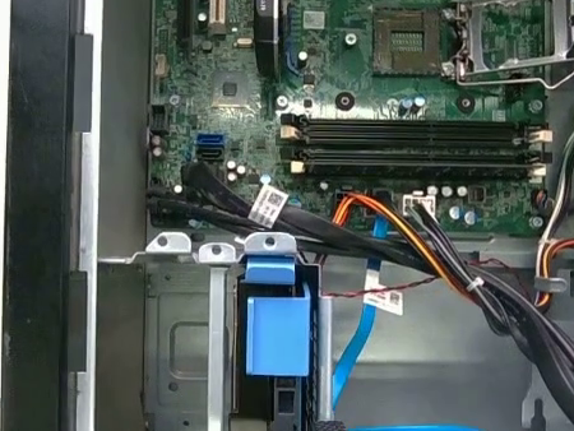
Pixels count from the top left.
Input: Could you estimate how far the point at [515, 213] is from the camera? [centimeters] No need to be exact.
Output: About 32 cm
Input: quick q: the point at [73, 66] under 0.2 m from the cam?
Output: Yes
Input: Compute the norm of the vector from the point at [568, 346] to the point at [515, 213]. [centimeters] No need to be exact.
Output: About 11 cm
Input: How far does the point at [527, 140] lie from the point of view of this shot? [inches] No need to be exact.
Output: About 12 in
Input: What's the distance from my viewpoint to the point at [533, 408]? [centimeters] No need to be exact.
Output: About 26 cm
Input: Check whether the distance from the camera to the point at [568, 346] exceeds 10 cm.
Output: Yes
